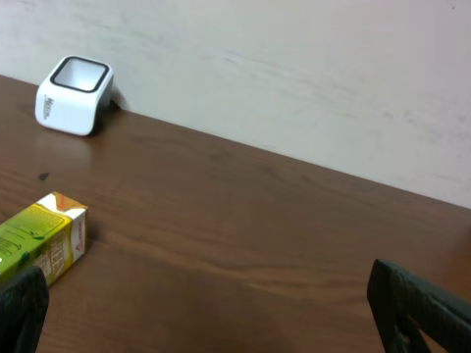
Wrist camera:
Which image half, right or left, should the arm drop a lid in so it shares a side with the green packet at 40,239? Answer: Left
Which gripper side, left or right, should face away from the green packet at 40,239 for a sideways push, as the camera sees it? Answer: Right
